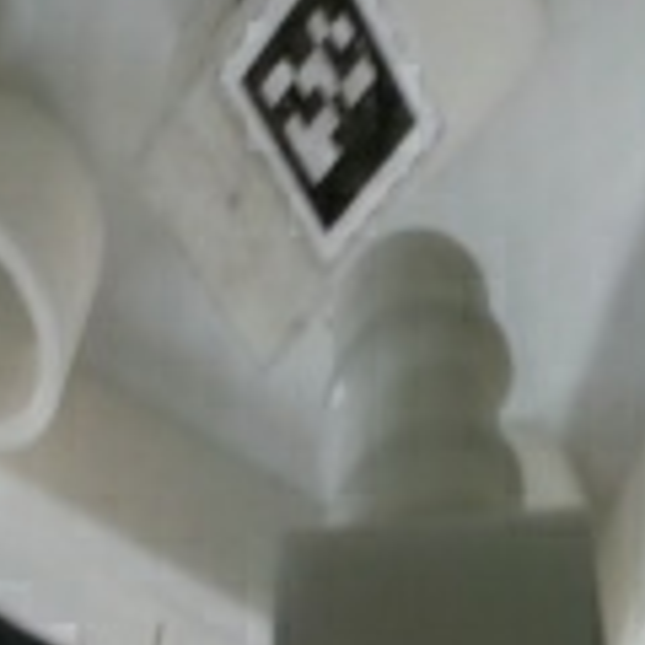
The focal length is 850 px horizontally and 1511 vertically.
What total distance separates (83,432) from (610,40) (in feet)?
0.381

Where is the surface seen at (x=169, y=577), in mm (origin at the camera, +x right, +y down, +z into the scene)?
(-34, 32, 188)

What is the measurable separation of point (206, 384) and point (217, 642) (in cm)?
3.3

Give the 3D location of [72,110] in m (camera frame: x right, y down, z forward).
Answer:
(-0.050, -0.024, 0.178)

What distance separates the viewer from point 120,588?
0.191 meters

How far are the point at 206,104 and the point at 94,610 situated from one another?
0.277 feet

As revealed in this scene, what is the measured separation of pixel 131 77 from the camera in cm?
17.6

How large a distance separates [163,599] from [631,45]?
0.386 feet

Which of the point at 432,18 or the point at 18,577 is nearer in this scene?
the point at 432,18

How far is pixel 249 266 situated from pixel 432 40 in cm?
4.0

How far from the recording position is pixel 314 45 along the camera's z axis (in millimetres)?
134

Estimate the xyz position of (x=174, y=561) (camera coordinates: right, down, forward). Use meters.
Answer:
(-0.032, 0.029, 0.186)

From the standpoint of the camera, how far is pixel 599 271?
0.573 ft

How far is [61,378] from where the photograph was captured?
0.171 m

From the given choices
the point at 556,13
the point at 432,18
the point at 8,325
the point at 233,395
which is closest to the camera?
the point at 432,18

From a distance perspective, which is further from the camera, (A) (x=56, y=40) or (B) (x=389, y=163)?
(A) (x=56, y=40)

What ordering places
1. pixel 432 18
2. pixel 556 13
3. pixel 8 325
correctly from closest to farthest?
pixel 432 18, pixel 556 13, pixel 8 325

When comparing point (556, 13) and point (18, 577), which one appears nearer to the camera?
point (556, 13)

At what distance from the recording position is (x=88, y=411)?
0.613 ft

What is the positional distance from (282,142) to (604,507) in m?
0.099

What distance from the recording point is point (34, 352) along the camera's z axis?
0.175 meters

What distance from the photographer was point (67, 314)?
0.169 metres

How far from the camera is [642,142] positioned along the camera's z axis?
164mm
